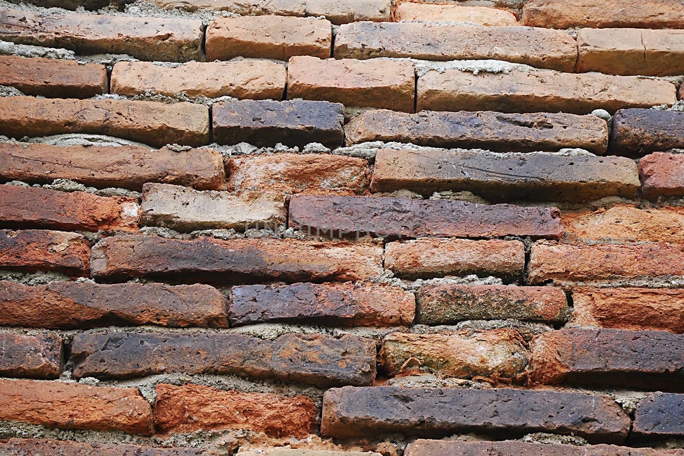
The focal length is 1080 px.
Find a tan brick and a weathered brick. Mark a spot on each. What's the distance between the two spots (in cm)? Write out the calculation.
Tan brick: at (538, 92), depth ≈ 94.9 cm
Weathered brick: at (471, 413), depth ≈ 79.4 cm
Offset across the image ≈ 26.7 cm
Depth offset = 94.9 − 79.4 = 15.5 cm
Distance = √(offset across the image² + depth offset²) = √(26.7² + 15.5²) = 30.9 cm
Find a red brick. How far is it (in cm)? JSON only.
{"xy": [232, 411], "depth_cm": 80.6}
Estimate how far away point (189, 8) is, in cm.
99.9
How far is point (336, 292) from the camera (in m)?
0.848
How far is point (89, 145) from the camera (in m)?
0.904
